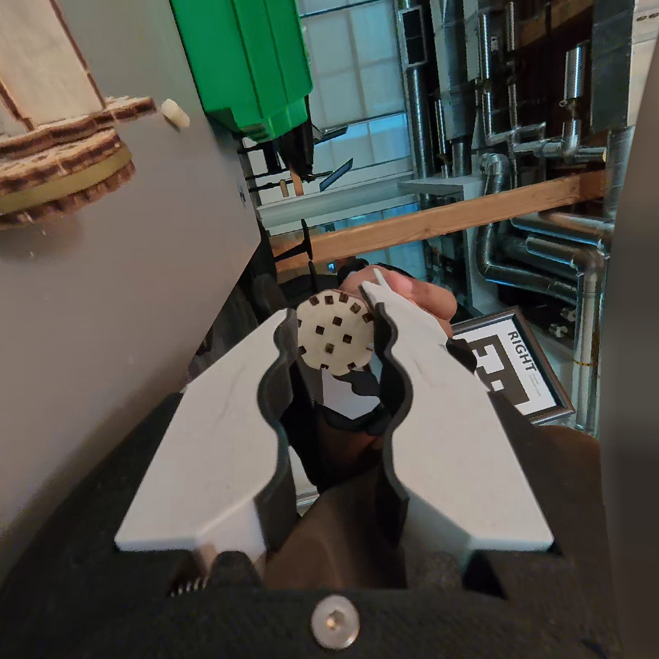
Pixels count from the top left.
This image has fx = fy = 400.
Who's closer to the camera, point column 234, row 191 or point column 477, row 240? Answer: Point column 234, row 191.
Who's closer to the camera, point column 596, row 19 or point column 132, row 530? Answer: Point column 132, row 530.
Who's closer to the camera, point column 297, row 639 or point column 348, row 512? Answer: Point column 297, row 639.
